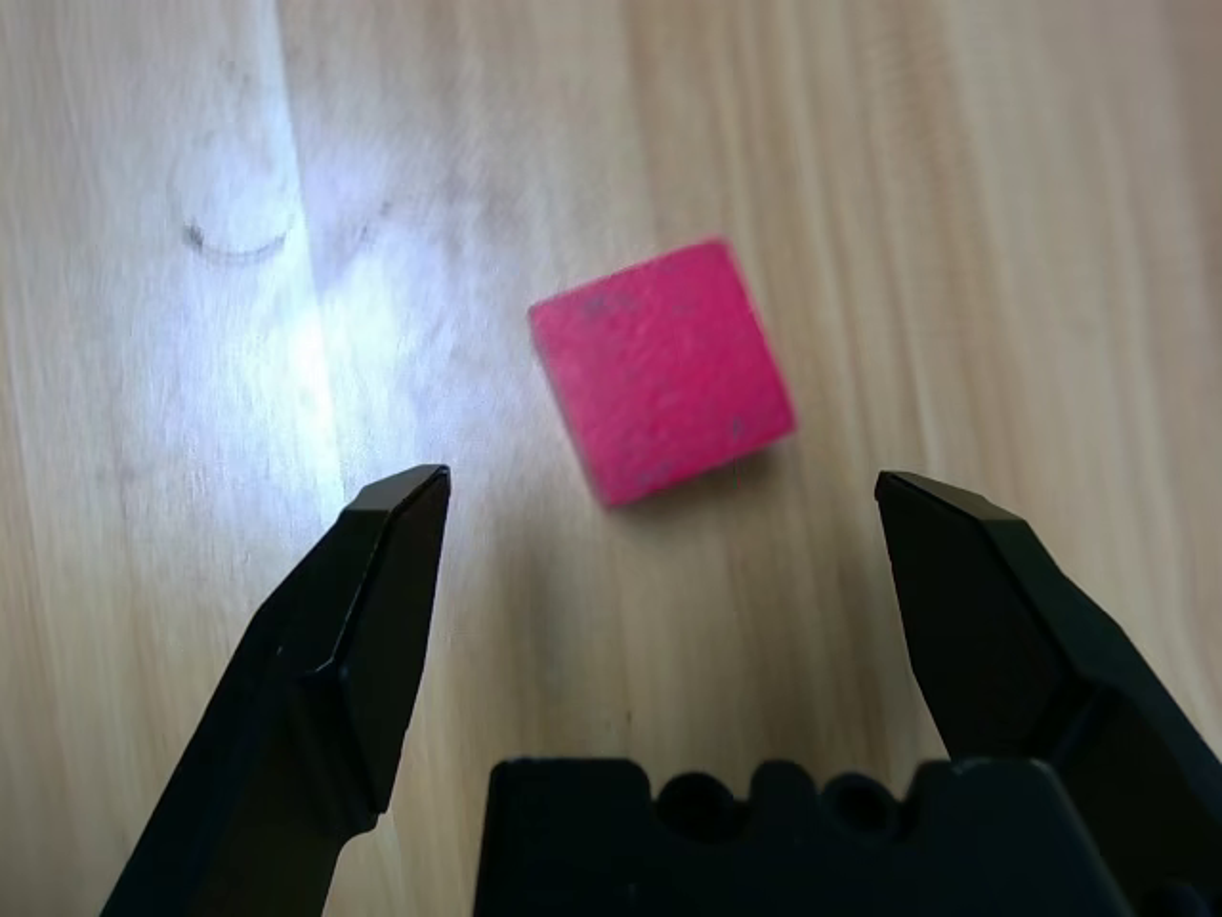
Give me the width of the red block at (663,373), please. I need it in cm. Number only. 4.2
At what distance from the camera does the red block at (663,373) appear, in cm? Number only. 14.7
